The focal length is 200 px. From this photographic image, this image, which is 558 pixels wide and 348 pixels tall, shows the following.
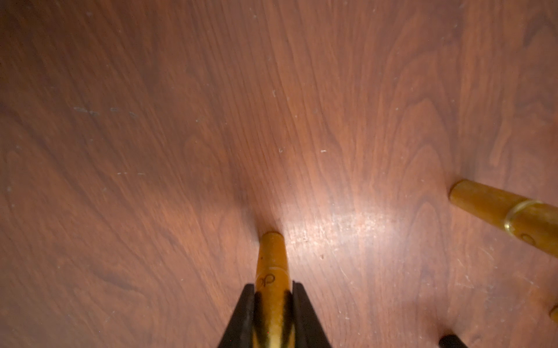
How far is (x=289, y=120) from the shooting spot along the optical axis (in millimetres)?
117

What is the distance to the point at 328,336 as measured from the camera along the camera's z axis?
0.170 meters

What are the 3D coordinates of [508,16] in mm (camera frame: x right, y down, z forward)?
(124, -81, 104)

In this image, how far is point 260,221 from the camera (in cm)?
13.5

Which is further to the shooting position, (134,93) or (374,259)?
(374,259)

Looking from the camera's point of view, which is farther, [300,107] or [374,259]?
[374,259]

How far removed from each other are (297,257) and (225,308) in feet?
0.236

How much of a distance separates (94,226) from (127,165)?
0.166ft

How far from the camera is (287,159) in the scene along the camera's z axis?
123 millimetres

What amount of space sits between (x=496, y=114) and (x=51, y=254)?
1.012 ft

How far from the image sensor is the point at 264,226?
13.6cm

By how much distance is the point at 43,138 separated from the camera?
0.117 m

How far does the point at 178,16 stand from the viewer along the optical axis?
0.101 metres

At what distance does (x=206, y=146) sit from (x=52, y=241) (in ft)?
0.425

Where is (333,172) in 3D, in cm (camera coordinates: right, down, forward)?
(3.8, -0.4, 12.7)

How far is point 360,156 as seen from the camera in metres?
0.124

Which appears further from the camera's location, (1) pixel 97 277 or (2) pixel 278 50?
(1) pixel 97 277
